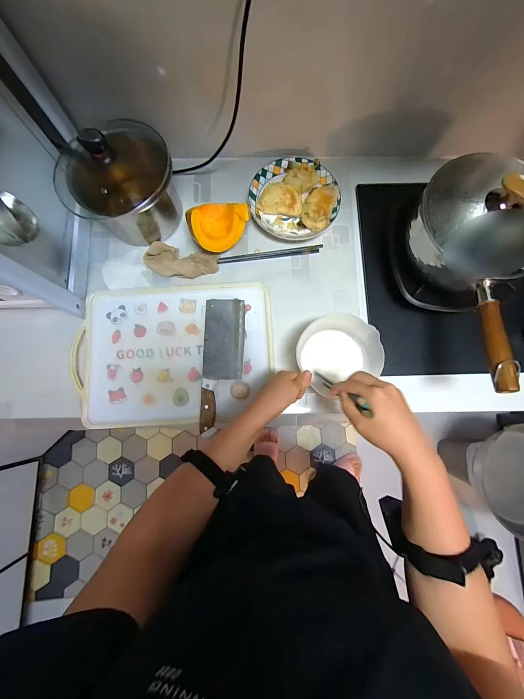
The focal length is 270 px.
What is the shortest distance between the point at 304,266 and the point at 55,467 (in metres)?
1.300

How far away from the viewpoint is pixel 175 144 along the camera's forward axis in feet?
2.308

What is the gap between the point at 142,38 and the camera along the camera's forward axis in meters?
0.569

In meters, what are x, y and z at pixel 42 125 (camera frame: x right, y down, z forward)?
(-0.412, -0.420, 0.525)

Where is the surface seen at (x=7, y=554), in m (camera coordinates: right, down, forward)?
(-0.946, 0.760, 1.006)

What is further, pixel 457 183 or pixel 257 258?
pixel 257 258

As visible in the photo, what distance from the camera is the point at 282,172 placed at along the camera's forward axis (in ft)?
2.096

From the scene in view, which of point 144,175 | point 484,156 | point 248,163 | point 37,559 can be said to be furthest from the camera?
point 37,559

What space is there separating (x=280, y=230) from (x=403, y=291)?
0.290m

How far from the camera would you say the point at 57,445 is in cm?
113.1

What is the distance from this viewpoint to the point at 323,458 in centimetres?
124.6

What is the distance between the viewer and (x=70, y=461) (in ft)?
3.888

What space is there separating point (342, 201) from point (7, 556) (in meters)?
1.631

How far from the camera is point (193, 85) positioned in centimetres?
66.3

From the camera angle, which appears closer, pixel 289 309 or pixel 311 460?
pixel 289 309

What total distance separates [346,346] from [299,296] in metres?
0.153

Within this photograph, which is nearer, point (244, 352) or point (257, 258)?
point (244, 352)

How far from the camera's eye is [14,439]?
91.7 cm

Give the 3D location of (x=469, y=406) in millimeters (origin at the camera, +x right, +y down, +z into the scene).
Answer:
(851, 235, 1118)

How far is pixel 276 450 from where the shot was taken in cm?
123.1

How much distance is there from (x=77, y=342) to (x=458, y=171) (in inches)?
30.19

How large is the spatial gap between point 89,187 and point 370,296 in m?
0.611

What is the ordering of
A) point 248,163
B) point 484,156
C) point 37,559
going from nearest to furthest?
point 484,156, point 248,163, point 37,559
